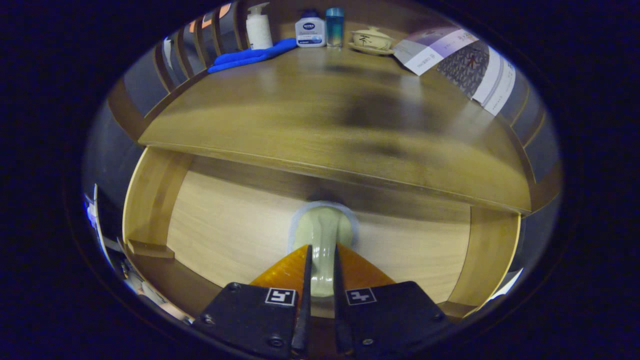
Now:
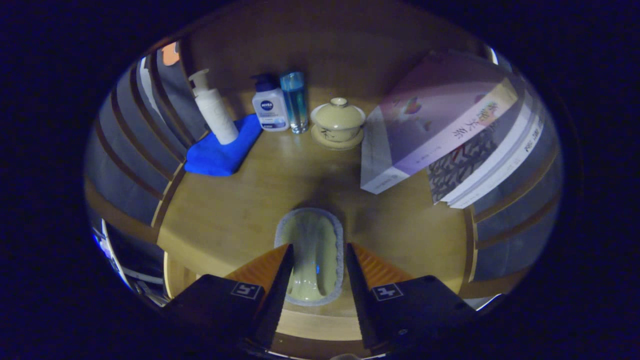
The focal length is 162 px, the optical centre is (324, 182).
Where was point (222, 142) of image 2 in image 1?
[256, 48]
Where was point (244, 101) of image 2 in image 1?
[283, 31]
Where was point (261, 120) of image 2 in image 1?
[299, 37]
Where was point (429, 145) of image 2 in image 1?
[446, 39]
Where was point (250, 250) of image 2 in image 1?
[282, 91]
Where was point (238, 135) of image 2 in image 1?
[273, 46]
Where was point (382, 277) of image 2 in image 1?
on the gripper
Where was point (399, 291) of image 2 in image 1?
on the gripper
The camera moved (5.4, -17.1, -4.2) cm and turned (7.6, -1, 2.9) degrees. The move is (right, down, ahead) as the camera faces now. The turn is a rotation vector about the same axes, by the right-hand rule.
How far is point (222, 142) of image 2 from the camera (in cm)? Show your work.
In image 1: (256, 48)
Lens distortion: too large to triangulate
Depth ≈ 25.3 cm
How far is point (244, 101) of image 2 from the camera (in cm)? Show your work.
In image 1: (283, 31)
Lens distortion: too large to triangulate
Depth ≈ 25.7 cm
